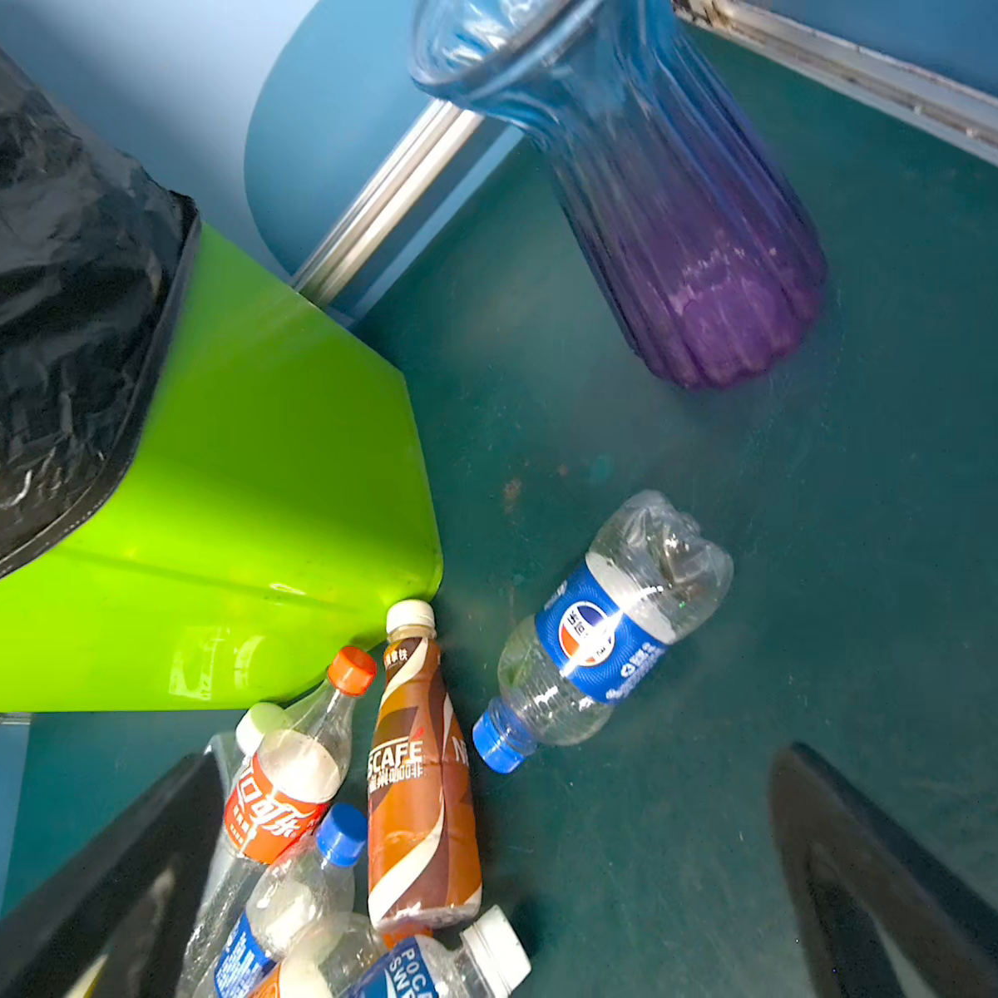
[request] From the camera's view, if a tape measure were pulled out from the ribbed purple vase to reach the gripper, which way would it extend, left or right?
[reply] Left.
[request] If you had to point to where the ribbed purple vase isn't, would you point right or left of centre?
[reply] Left.
